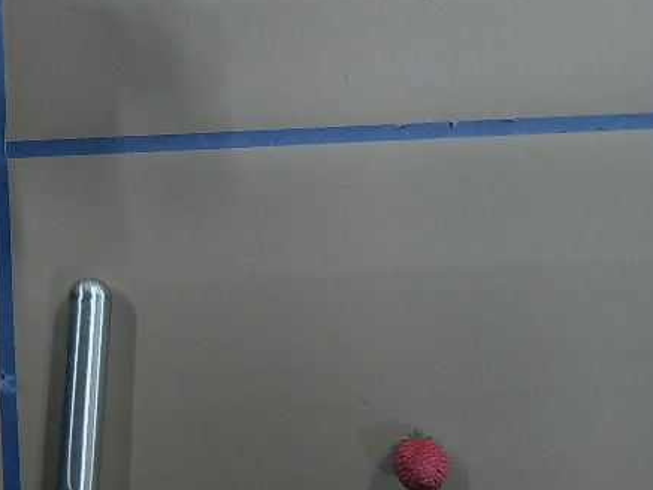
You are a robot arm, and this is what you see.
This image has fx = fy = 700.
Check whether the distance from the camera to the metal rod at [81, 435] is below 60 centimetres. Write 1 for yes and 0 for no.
1
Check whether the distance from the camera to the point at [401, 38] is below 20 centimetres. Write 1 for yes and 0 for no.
0
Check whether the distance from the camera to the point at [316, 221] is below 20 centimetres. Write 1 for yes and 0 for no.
0
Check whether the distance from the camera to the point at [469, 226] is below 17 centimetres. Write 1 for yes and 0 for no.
0
